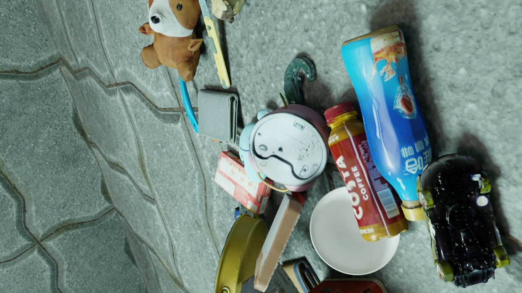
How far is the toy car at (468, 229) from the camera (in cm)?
40.0
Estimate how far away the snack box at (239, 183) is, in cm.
78.8
